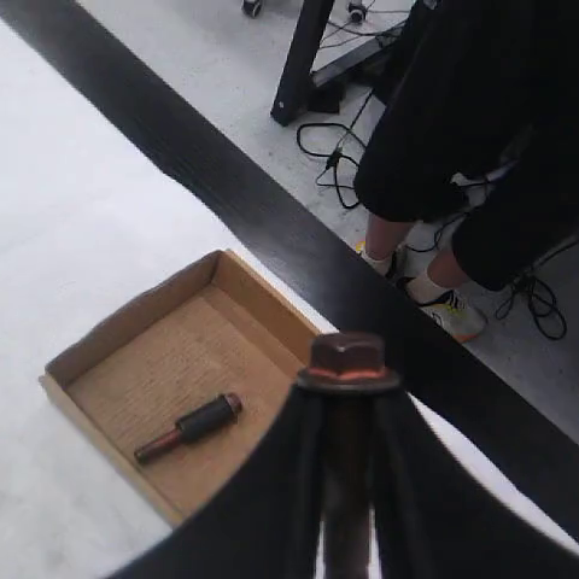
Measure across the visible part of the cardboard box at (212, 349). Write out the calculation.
True span ≈ 15.2 cm
Endpoints: (105, 453), (274, 290)
Span in pixels = √((274 - 105)² + (453 - 290)²) = 235 px
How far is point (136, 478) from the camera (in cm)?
34.9
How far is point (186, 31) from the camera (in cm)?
166.6
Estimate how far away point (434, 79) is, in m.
0.776
